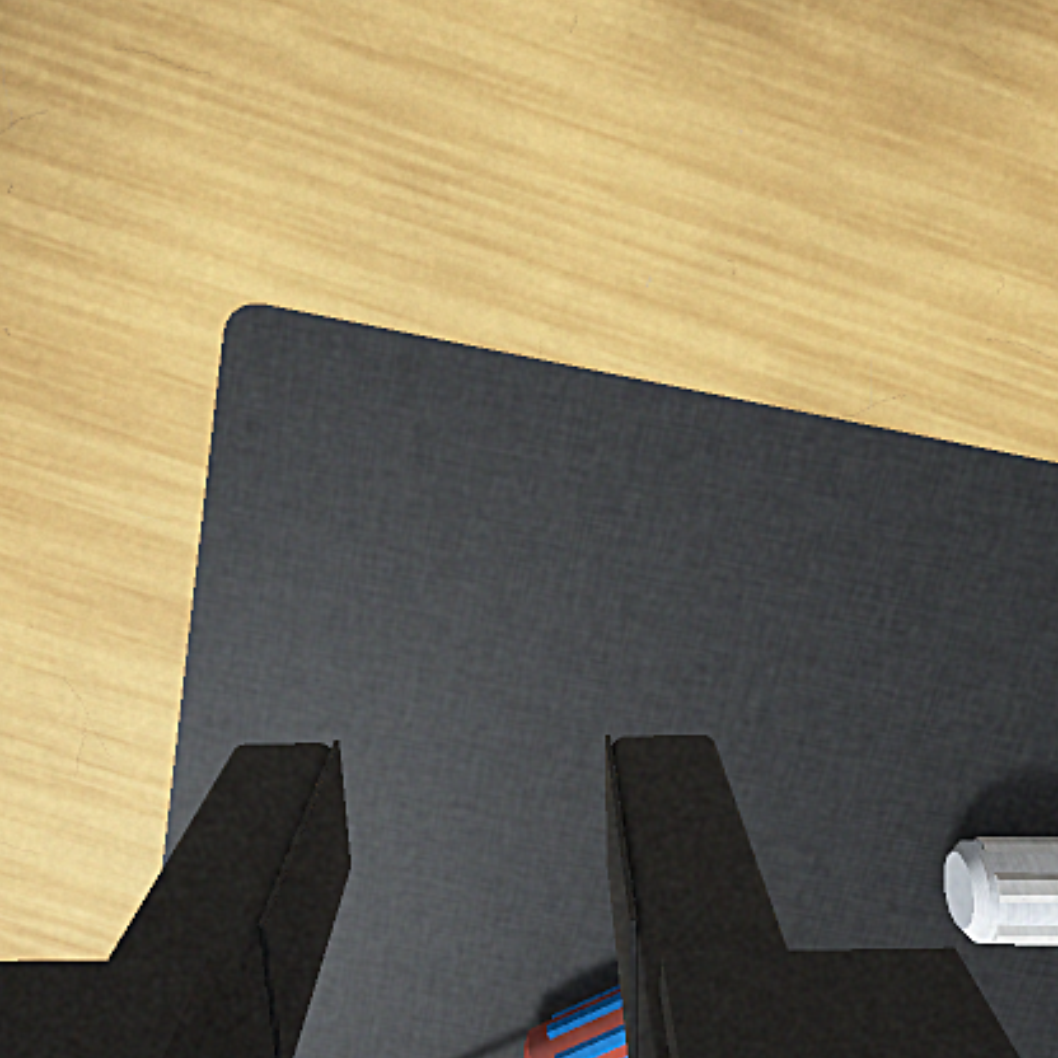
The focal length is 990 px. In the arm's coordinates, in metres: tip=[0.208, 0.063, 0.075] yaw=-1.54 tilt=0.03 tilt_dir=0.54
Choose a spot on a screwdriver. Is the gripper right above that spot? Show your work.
Screwdriver: pixel (550, 1056)
Where the gripper would land: (517, 526)
Gap right in the image ≈ 0.004 m
Gap up in the image ≈ -0.150 m
Image right, in the arm's axes = (cos(yaw), sin(yaw)) = (cos(-1.54), sin(-1.54)) = (0.031, -1.000)
Image up, in the arm's axes = (-sin(yaw), cos(yaw)) = (1.000, 0.031)
Move = gap right × image right + gap up × image up = 0.004 × (0.031, -1.000) + (-0.150) × (1.000, 0.031) = (-0.150, -0.009) m
Target = tip + move = (0.208, 0.063) + (-0.150, -0.009) = (0.058, 0.054) m
Distance to move = √((-0.150)² + (-0.009)²) = 0.150 m
Lined up (within 0.02 m)? 0.150 ≥ 0.02, so no
